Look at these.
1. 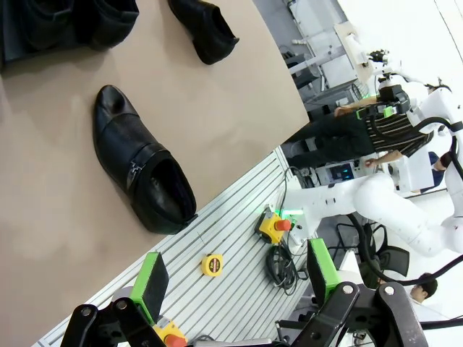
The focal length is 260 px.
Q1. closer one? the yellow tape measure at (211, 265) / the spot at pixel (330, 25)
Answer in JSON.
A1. {"answer": "yellow tape measure at (211, 265)"}

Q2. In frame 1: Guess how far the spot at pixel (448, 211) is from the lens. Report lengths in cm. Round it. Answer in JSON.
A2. {"answer_cm": 281}

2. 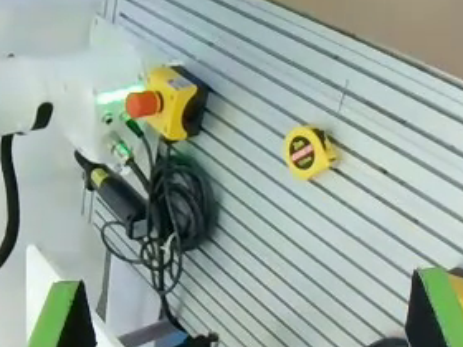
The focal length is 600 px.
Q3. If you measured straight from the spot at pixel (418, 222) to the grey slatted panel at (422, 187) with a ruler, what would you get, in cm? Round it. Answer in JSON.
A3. {"answer_cm": 4}

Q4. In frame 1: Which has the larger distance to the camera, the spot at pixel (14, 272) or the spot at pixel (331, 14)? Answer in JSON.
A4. {"answer": "spot at pixel (331, 14)"}

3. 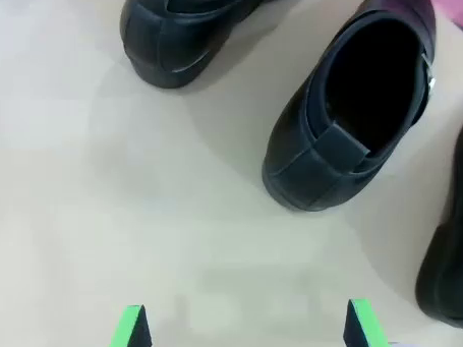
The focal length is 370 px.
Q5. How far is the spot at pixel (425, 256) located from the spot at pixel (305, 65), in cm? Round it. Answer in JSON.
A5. {"answer_cm": 19}

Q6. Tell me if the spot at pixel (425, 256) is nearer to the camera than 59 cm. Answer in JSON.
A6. {"answer": true}

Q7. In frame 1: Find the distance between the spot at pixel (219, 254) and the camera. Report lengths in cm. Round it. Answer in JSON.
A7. {"answer_cm": 73}

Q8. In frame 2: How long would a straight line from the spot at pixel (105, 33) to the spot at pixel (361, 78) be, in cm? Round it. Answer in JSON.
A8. {"answer_cm": 51}

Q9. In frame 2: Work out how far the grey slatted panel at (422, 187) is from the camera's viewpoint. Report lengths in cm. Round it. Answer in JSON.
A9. {"answer_cm": 60}

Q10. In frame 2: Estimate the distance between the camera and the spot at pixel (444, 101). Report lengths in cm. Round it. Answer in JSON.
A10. {"answer_cm": 56}

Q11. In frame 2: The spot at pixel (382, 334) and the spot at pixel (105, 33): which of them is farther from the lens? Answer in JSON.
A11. {"answer": "spot at pixel (105, 33)"}

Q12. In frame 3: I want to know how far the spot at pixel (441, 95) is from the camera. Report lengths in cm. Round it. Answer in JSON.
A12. {"answer_cm": 32}

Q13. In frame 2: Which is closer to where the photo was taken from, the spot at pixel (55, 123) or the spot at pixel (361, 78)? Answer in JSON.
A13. {"answer": "spot at pixel (361, 78)"}

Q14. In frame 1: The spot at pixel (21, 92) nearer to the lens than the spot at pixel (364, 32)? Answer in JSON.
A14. {"answer": true}

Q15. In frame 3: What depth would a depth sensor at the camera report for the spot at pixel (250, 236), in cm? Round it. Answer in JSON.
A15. {"answer_cm": 27}

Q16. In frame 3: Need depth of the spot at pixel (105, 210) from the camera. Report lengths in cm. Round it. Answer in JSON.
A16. {"answer_cm": 26}

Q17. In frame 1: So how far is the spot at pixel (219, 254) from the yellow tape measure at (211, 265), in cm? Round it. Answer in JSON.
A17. {"answer_cm": 6}

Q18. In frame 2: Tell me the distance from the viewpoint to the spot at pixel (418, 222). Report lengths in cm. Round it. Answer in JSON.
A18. {"answer_cm": 61}

